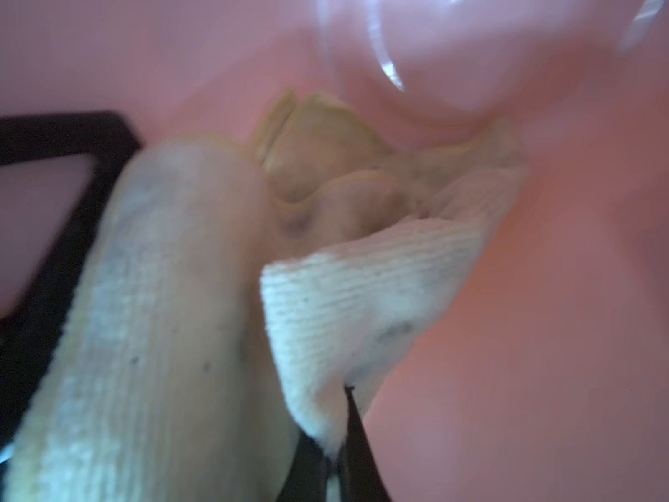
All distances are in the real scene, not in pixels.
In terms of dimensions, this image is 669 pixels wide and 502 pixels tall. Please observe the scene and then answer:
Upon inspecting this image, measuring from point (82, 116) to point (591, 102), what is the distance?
0.632 ft

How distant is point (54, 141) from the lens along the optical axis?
6.4 cm

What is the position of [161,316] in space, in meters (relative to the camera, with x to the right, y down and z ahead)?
(-0.038, 0.013, 0.062)

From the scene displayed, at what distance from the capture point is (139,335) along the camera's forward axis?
2.36 inches

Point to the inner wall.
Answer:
(598, 261)

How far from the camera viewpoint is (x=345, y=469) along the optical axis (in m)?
0.062

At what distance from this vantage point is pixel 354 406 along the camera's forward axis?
74 mm

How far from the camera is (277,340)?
0.065m

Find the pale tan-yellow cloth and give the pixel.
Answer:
[358,295]

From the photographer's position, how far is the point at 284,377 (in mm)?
67

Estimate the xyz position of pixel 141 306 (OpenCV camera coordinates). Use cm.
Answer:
(-4.1, 1.1, 6.1)

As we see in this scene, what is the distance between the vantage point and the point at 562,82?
12.8cm

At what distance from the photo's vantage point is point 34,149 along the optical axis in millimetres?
62
